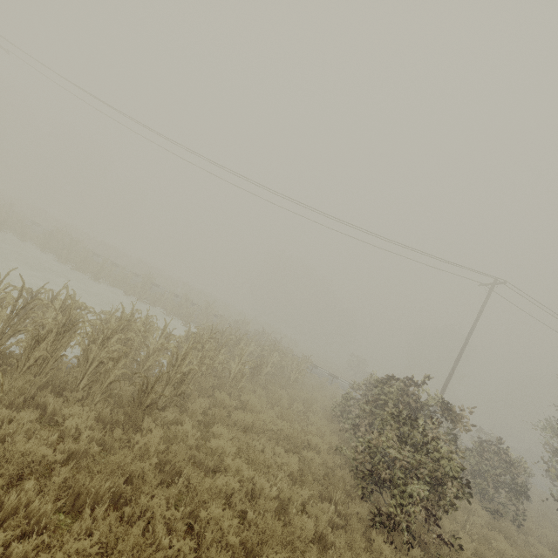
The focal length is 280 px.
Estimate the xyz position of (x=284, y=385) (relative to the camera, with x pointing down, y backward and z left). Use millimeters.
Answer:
(5497, -14359, -292)

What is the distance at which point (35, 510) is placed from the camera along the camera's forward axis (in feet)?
10.5

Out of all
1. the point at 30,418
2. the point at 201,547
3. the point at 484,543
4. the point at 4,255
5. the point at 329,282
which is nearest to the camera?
the point at 201,547

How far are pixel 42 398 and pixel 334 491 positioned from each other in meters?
6.70

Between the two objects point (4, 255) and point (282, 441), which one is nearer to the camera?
point (282, 441)

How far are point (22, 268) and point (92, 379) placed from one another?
14.4 m

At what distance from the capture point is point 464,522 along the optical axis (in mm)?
9266

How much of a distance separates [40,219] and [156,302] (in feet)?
90.2

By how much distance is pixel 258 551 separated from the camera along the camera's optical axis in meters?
4.12

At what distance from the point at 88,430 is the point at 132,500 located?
1.66 metres

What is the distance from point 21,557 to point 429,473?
701 cm

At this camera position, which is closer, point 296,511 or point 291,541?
point 291,541

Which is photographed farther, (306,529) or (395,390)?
(395,390)

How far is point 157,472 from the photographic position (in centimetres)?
471

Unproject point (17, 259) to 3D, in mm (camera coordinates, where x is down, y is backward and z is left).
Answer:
(-1196, -17016, 15979)

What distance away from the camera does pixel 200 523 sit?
3.98m

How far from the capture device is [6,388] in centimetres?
459

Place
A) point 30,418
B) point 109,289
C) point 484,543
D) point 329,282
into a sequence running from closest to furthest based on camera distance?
point 30,418
point 484,543
point 109,289
point 329,282

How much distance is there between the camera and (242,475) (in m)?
5.77

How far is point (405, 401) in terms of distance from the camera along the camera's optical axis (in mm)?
9445

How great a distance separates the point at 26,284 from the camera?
13.4 m

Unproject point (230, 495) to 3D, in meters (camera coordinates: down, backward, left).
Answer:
(3.82, -4.92, 0.85)
